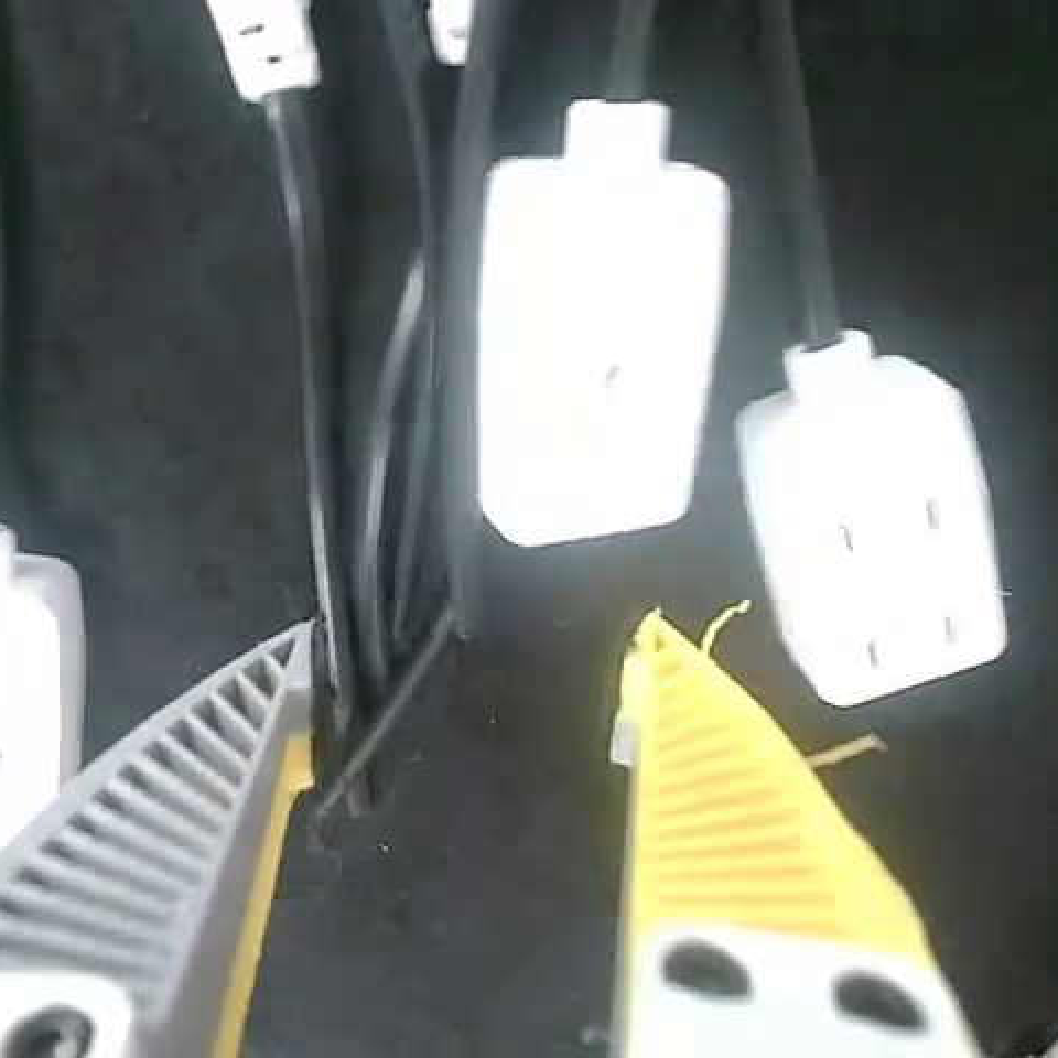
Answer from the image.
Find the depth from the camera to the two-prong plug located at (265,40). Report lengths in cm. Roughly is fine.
12 centimetres
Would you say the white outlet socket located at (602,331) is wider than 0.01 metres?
Yes
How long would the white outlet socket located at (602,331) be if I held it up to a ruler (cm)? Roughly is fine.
6 centimetres
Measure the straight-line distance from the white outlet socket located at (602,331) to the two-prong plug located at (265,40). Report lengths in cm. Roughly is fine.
6 centimetres
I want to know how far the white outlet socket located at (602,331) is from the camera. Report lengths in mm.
127 millimetres
